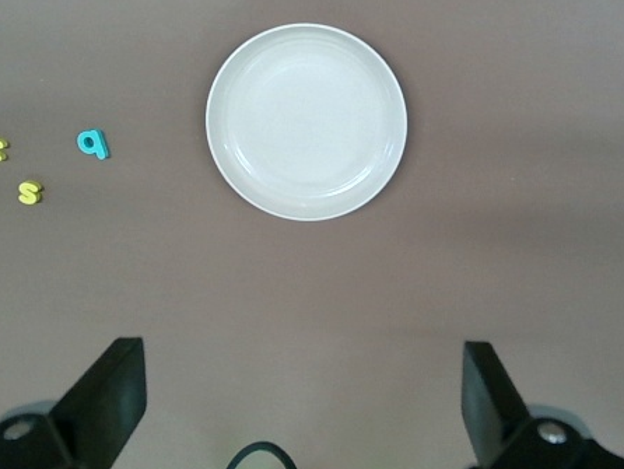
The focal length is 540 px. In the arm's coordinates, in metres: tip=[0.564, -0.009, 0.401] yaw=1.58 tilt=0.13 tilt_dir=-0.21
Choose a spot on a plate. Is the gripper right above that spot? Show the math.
Plate: pixel (305, 122)
Spot straight below the gripper: (341, 120)
Error right in the picture ≈ -0.036 m
Error up in the picture ≈ -0.002 m
Picture right, in the arm's axes = (cos(yaw), sin(yaw)) = (cos(1.58), sin(1.58)) = (-0.009, 1.000)
Picture up, in the arm's axes = (-sin(yaw), cos(yaw)) = (-1.000, -0.009)
Move = error right × picture right + error up × picture up = -0.036 × (-0.009, 1.000) + (-0.002) × (-1.000, -0.009) = (0.002, -0.036) m
Goal = tip + move = (0.564, -0.009) + (0.002, -0.036) = (0.566, -0.045) m
Length of the move = √(0.002² + (-0.036)²) = 0.036 m
Lined up (within 0.02 m)? 0.036 ≥ 0.02, so no
